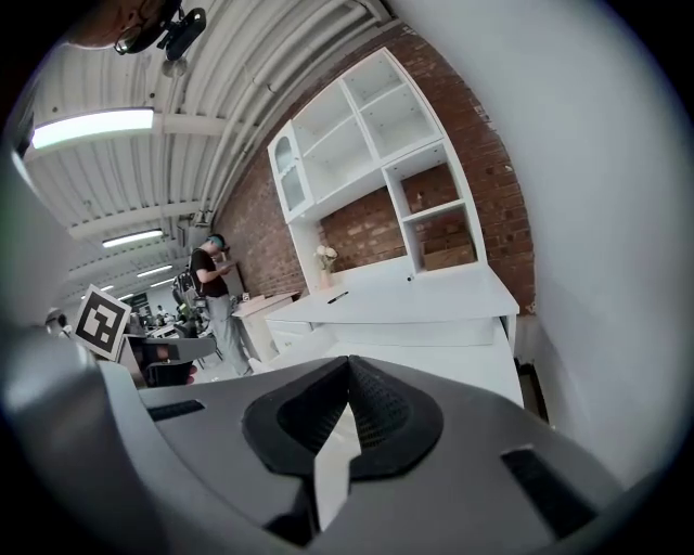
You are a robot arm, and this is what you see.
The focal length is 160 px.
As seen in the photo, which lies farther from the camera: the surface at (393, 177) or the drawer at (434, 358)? surface at (393, 177)
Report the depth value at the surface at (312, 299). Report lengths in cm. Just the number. 91.3
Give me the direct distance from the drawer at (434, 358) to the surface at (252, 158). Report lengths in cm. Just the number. 257.9
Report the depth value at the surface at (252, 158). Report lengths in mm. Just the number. 1650
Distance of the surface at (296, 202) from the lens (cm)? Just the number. 94.3
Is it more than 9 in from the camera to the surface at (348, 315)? Yes
